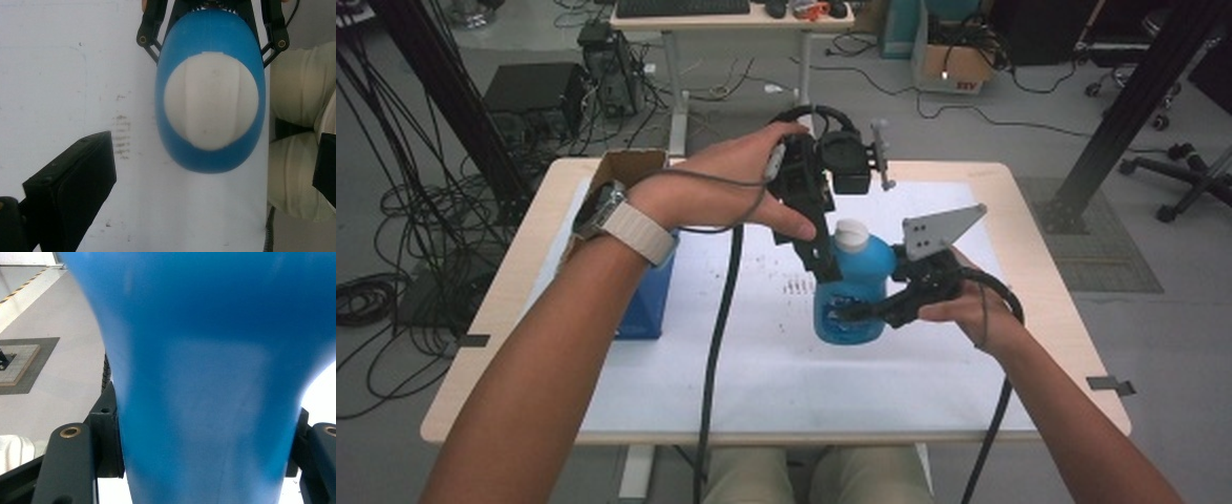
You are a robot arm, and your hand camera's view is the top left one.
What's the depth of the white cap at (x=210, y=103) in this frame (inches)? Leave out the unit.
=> 3.0
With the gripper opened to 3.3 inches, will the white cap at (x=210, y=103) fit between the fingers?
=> yes
